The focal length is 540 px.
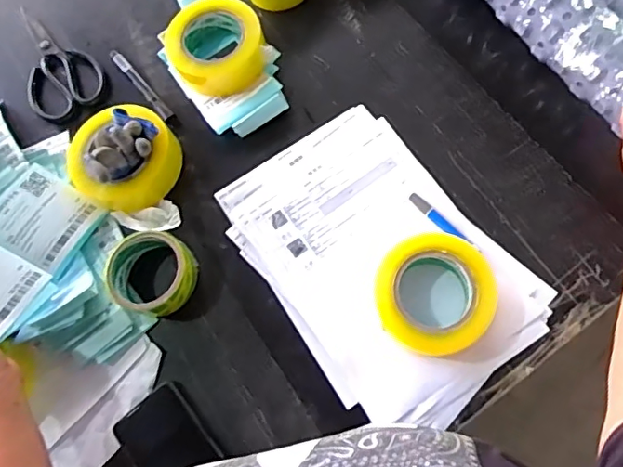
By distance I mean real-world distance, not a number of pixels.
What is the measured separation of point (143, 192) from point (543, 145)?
19.24 inches

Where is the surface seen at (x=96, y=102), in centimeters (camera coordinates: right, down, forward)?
(-28.6, -17.6, 71.4)

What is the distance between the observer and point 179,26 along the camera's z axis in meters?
0.683

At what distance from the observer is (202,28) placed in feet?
2.303

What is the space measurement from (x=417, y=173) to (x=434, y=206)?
0.047 metres

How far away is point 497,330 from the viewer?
56.9 cm

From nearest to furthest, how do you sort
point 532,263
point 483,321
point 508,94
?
point 483,321 < point 532,263 < point 508,94

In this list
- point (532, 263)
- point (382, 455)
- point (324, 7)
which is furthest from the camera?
point (324, 7)

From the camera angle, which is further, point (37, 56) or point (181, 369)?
point (37, 56)

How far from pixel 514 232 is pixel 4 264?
22.38 inches

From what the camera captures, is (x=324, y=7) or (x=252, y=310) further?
(x=324, y=7)

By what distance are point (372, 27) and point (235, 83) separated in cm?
20.2

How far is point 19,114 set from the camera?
29.93 inches

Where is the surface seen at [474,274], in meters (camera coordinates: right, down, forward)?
(0.169, 0.041, 0.551)

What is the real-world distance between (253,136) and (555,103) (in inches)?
15.08

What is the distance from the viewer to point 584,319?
1.870 feet

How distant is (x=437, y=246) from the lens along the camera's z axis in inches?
22.06

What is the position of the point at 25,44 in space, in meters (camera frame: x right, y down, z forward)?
(-0.403, -0.270, 0.755)

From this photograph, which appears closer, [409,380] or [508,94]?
[409,380]

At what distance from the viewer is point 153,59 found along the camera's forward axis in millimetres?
732

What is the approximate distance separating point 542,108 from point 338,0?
313 millimetres

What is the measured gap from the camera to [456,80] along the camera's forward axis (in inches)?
26.41

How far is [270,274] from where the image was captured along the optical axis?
61.8 centimetres
